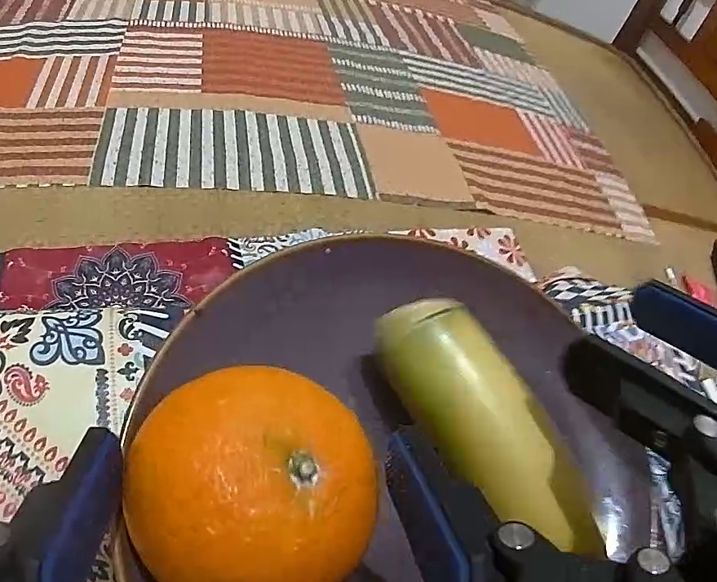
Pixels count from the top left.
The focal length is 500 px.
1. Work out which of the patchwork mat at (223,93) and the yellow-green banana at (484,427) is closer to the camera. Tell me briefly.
The yellow-green banana, by the look of it.
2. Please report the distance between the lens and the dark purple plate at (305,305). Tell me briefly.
Its depth is about 17.2 centimeters.
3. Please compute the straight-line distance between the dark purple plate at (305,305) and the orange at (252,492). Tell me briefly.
roughly 8.7 centimeters
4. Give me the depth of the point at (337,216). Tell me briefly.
48.9 centimeters.
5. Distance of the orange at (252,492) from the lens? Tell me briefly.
9.3 centimeters, roughly.
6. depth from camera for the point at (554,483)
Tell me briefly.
I'd estimate 13.6 centimeters.
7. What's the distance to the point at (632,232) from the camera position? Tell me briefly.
Somewhere near 68.3 centimeters.
